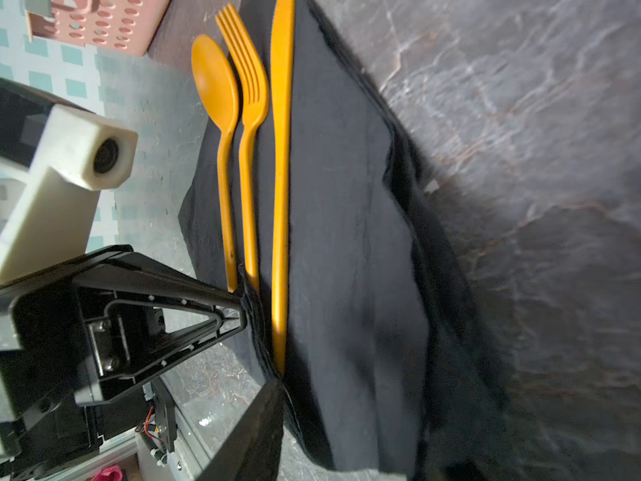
<question>tool tip to the fork at (x=230, y=25), distance please</question>
<answer>16 centimetres</answer>
<question>tool tip to the spoon at (x=217, y=86), distance please</question>
<answer>16 centimetres</answer>
